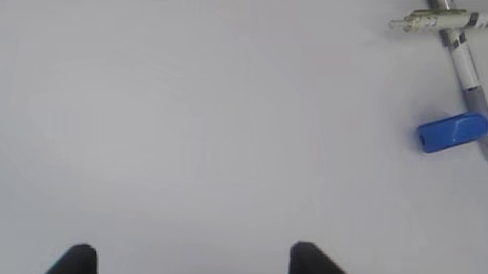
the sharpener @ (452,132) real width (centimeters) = 1.9
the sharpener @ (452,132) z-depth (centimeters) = 33.7
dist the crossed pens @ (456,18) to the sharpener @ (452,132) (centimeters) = 8.4
